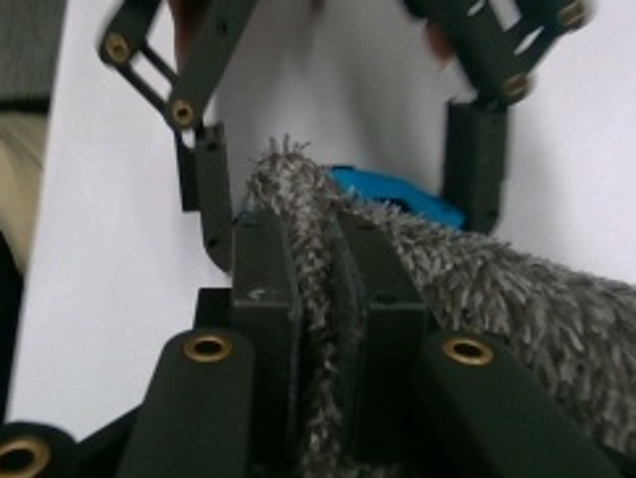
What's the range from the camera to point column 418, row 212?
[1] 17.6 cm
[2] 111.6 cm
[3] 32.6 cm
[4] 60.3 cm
1
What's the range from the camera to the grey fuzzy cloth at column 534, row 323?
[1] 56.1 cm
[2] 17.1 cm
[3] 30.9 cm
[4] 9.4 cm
4
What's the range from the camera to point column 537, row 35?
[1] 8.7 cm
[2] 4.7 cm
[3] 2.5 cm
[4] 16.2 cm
4
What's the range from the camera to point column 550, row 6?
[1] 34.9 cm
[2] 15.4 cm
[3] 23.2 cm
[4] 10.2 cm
2
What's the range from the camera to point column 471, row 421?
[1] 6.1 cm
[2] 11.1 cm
1
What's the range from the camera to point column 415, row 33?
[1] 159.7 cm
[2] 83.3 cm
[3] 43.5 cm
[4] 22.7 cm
4
